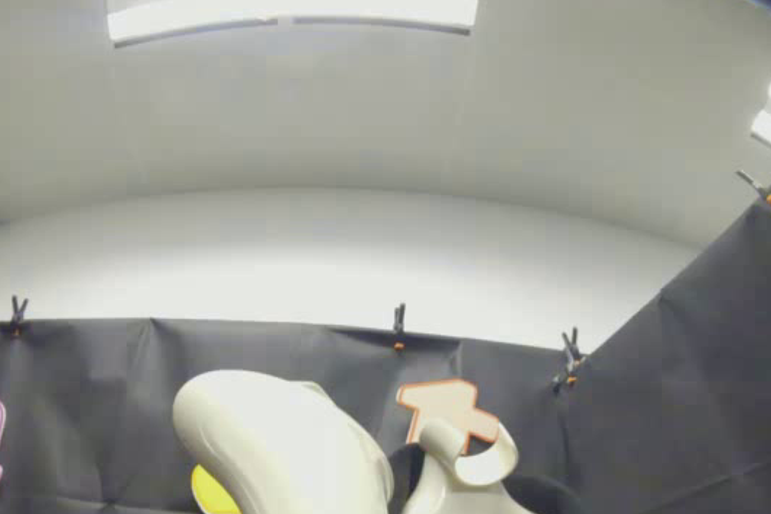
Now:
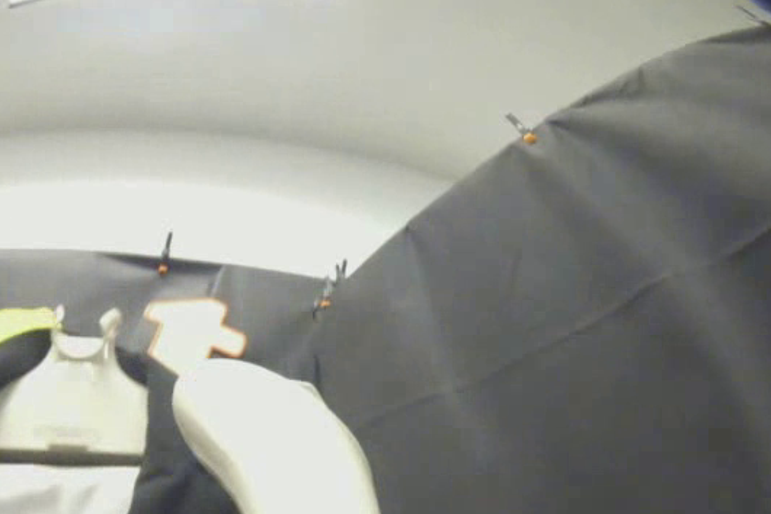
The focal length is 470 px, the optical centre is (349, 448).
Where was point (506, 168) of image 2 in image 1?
[758, 232]
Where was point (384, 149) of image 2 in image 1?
[555, 204]
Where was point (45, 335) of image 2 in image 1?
[420, 456]
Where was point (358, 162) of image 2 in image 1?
[533, 220]
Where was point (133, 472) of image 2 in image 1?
out of view
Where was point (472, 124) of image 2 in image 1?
[630, 171]
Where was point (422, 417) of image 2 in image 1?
[712, 502]
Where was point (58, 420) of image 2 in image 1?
out of view
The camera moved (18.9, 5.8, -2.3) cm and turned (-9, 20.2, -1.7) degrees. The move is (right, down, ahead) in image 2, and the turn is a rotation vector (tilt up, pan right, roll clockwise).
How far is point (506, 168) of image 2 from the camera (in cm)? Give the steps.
Same point in image 1: (758, 232)
Lens distortion: too large to triangulate
Depth by eye: about 50.6 cm
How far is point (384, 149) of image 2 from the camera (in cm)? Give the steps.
Same point in image 1: (555, 204)
Lens distortion: too large to triangulate
Depth by eye: about 155.6 cm
